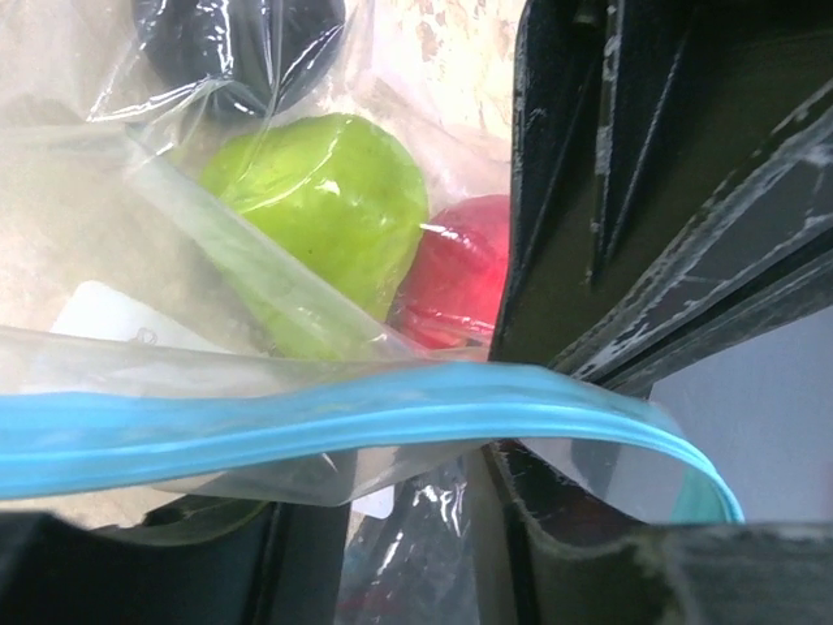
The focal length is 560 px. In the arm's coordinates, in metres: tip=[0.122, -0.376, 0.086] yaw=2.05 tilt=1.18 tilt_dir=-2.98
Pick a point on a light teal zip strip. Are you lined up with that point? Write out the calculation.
Light teal zip strip: pixel (503, 397)
Going straight down, the gripper lands at: (411, 407)
Error right in the picture: about -0.028 m (measured parallel to the ground, though from here the point appears right of the landing spot)
Error up in the picture: about -0.004 m
Picture right, in the arm's axes = (cos(yaw), sin(yaw)) = (cos(2.05), sin(2.05)) = (-0.461, 0.887)
Picture up, in the arm's axes = (-sin(yaw), cos(yaw)) = (-0.887, -0.461)
Move = error right * picture right + error up * picture up = -0.028 * (-0.461, 0.887) + (-0.004) * (-0.887, -0.461) = (0.016, -0.023) m
Goal = tip + move = (0.122, -0.376) + (0.016, -0.023) = (0.138, -0.399) m
Distance to move = sqrt(0.016^2 + (-0.023)^2) = 0.028 m
Lined up (within 0.02 m)? 0.028 >= 0.02, so no
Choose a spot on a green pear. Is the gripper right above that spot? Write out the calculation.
Green pear: pixel (319, 179)
Going straight down, the gripper lands at: (411, 407)
Error right in the picture: about -0.023 m
Error up in the picture: about 0.065 m
Picture right, in the arm's axes = (cos(yaw), sin(yaw)) = (cos(2.05), sin(2.05)) = (-0.461, 0.887)
Picture up, in the arm's axes = (-sin(yaw), cos(yaw)) = (-0.887, -0.461)
Move = error right * picture right + error up * picture up = -0.023 * (-0.461, 0.887) + 0.065 * (-0.887, -0.461) = (-0.047, -0.050) m
Goal = tip + move = (0.122, -0.376) + (-0.047, -0.050) = (0.075, -0.426) m
Distance to move = sqrt((-0.047)^2 + (-0.050)^2) = 0.069 m
Lined up (within 0.02 m)? 0.069 >= 0.02, so no
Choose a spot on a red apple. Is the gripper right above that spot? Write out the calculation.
Red apple: pixel (449, 296)
Going straight down, the gripper lands at: (411, 407)
Error right in the picture: about 0.026 m
Error up in the picture: about 0.039 m
Picture right, in the arm's axes = (cos(yaw), sin(yaw)) = (cos(2.05), sin(2.05)) = (-0.461, 0.887)
Picture up, in the arm's axes = (-sin(yaw), cos(yaw)) = (-0.887, -0.461)
Move = error right * picture right + error up * picture up = 0.026 * (-0.461, 0.887) + 0.039 * (-0.887, -0.461) = (-0.047, 0.005) m
Goal = tip + move = (0.122, -0.376) + (-0.047, 0.005) = (0.075, -0.371) m
Distance to move = sqrt((-0.047)^2 + 0.005^2) = 0.047 m
Lined up (within 0.02 m)? 0.047 >= 0.02, so no
